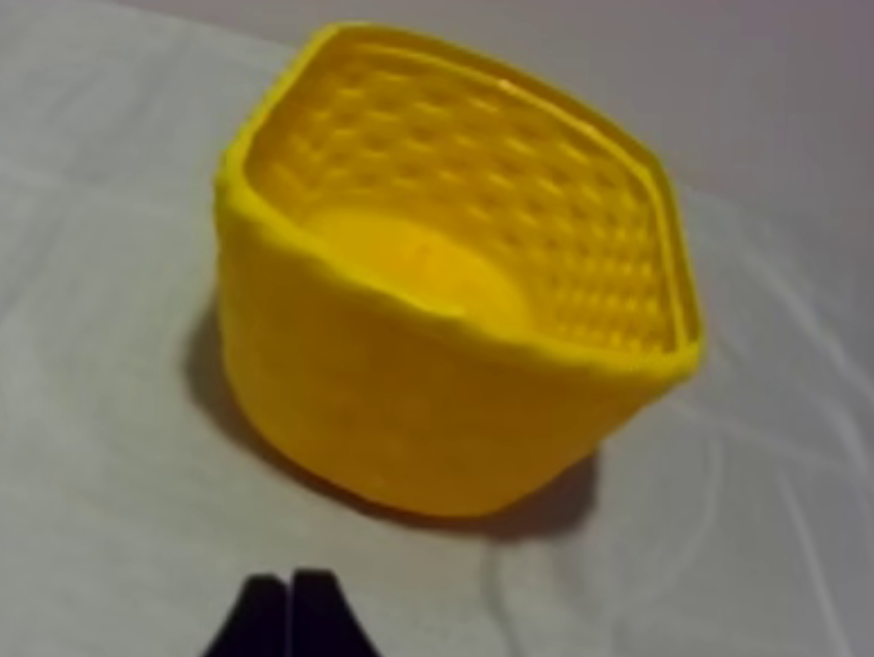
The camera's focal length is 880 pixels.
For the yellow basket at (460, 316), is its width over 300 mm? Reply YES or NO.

NO

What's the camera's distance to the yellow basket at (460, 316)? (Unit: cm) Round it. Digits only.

25

